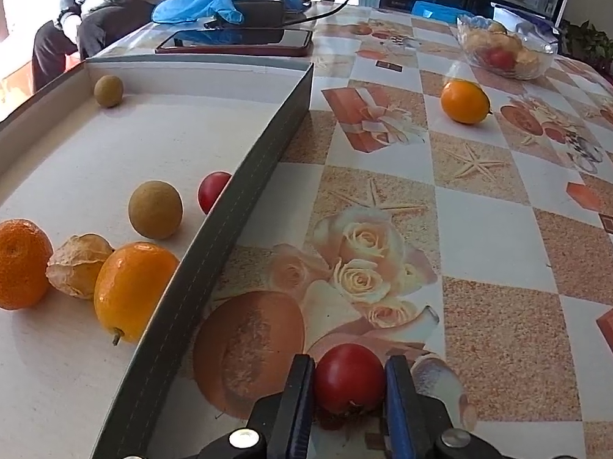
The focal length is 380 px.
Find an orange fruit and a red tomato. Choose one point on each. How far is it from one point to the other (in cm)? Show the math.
Orange fruit: pixel (137, 271), depth: about 10.9 cm
Red tomato: pixel (348, 384), depth: about 10.7 cm
Difference across the image: about 7.6 cm
Depth difference = 10.9 - 10.7 = 0.2 cm
Straight-line distance = sqrt(difference across the image^2 + depth difference^2) = sqrt(7.6^2 + 0.2^2) = 7.6 cm
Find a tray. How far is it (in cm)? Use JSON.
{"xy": [69, 395], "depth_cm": 10.4}
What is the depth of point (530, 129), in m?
0.279
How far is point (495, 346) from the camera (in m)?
0.145
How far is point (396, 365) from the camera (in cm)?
11.0
